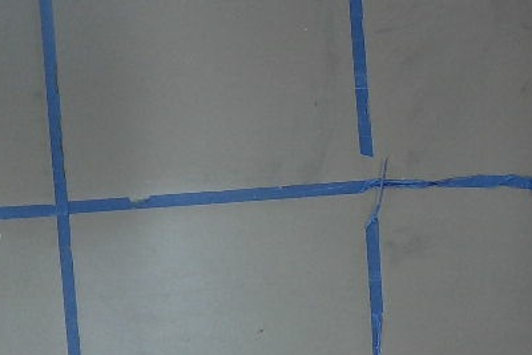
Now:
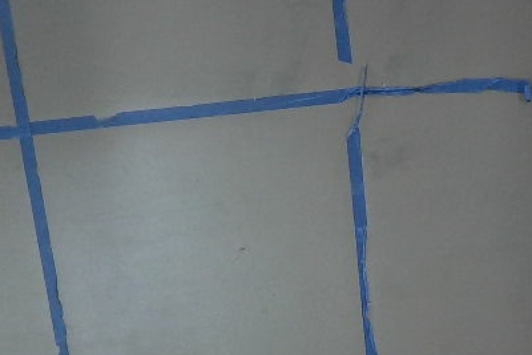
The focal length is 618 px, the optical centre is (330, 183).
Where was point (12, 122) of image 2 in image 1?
[51, 201]
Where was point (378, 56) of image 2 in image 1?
[398, 151]
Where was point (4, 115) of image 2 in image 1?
[45, 194]
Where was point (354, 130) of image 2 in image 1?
[373, 220]
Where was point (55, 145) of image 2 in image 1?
[89, 224]
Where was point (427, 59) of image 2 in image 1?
[444, 155]
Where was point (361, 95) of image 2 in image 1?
[380, 186]
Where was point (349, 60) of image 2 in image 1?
[370, 154]
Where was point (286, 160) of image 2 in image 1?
[307, 245]
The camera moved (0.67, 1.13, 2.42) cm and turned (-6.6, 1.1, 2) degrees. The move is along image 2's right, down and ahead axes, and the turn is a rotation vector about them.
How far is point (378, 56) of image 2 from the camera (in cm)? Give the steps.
Match in image 1: (398, 151)
Lens distortion: small
With the camera's turn undone = (398, 151) rotated by (6.6, -1.1, -2) degrees = (384, 77)
Disparity in y = 77 - 56 = 21 px
Pixels from centre = 77 - 183 = -106 px
Depth = (focal length × move down - pixels from centre × move ahead) / disparity = (618 × 1.13 - (-106) × 2.42) / 21 = (698.34 - (-256.52)) / 21 = 954.86 / 21 = 45.5 cm
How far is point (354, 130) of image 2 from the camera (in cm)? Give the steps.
Match in image 1: (373, 220)
Lens distortion: small
With the camera's turn undone = (373, 220) rotated by (6.6, -1.1, -2) degrees = (361, 147)
Disparity in y = 147 - 130 = 17 px
Pixels from centre = 147 - 183 = -36 px
Depth = (focal length × move down - pixels from centre × move ahead) / disparity = (618 × 1.13 - (-36) × 2.42) / 17 = (698.34 - (-87.12)) / 17 = 785.46 / 17 = 46.2 cm
